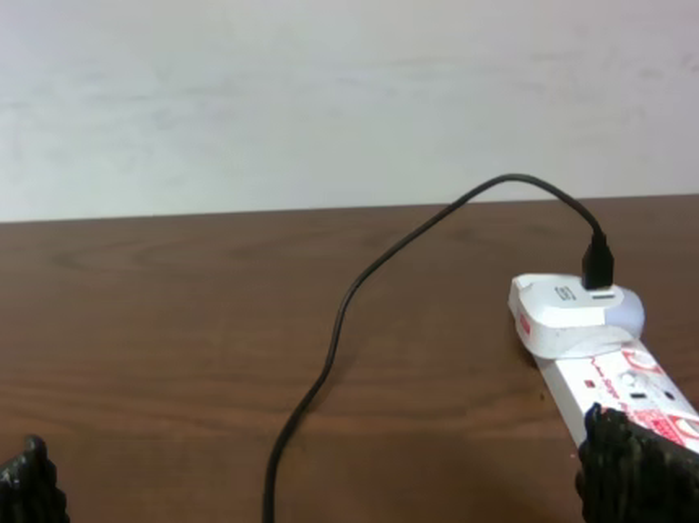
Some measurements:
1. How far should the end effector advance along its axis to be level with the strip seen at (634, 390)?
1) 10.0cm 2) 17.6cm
2
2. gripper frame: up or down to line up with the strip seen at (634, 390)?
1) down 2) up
1
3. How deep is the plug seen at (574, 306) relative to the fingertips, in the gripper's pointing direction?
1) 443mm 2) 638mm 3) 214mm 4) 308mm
3
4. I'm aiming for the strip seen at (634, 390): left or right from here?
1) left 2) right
2
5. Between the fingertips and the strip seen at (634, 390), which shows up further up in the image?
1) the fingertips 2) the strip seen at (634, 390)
2
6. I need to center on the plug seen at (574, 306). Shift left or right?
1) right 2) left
1
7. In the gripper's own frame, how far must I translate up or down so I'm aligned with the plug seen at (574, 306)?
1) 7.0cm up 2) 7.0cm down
2
